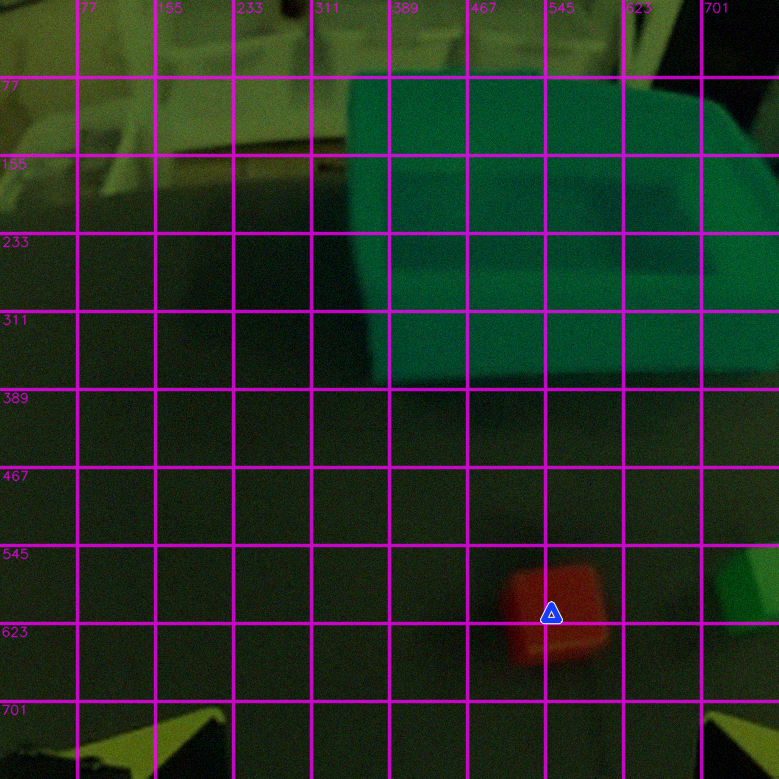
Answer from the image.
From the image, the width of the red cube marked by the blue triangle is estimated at 37 mm.
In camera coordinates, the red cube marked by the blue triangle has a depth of 224 mm.
